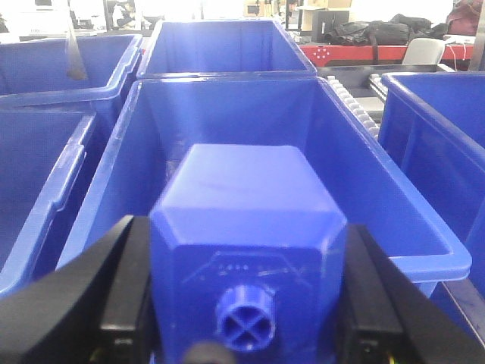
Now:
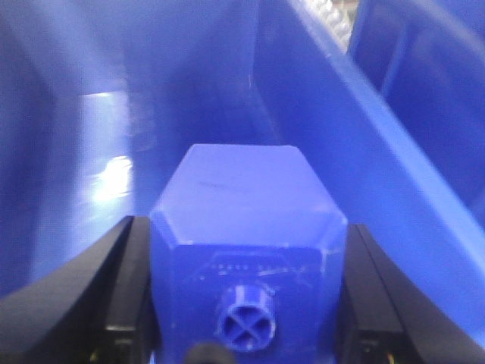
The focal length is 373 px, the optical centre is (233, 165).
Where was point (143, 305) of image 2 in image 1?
on the gripper
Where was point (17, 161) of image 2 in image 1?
[146, 189]
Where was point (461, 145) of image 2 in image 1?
[454, 200]
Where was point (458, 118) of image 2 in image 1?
[451, 181]
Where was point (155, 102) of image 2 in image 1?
hidden
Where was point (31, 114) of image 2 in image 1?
[153, 164]
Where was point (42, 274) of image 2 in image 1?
hidden
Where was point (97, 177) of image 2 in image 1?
hidden
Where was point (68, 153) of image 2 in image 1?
hidden
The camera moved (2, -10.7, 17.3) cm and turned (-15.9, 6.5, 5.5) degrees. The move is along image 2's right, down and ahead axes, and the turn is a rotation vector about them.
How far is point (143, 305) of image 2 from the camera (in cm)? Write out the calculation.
In image 1: it moves with the camera, so can't triangulate
Depth by eye ≈ 8.4 cm
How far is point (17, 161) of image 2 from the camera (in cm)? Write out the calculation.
In image 1: (146, 189)
Lens distortion: small
With the camera's turn undone = (146, 189) rotated by (15.9, -6.5, -5.5) degrees = (95, 94)
Disparity in x = 95 - 17 = 78 px
Pixels from centre = 95 - 233 = -138 px
Depth = (focal length * move right - pixels from centre * move ahead) / disparity = (373 * 2 - (-138) * 17.3) / 78 = (746 - (-2387.4)) / 78 = 3133.4 / 78 = 40.2 cm
